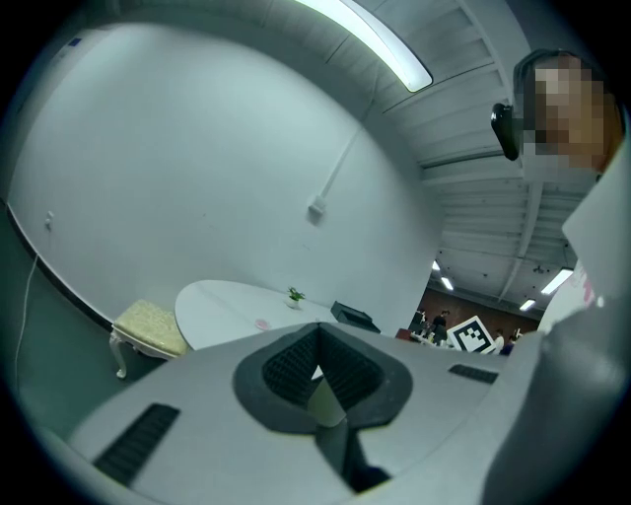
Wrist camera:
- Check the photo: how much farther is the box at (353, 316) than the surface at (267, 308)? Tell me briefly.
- The difference in camera distance, the box at (353, 316) minus the surface at (267, 308), is 0.273m.
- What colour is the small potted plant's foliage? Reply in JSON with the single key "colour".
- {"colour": "green"}
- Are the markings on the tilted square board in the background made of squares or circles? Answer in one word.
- Squares
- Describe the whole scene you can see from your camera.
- You are looking through a fisheye lens into a room with a large pale wall, a white table holding a small plant and a dark object, and a cushioned seat beside it. Your dark gripper is in the foreground, and a person with a blurred face is at the upper right. Further back on the right, there are people and a tilted board under long ceiling lights.
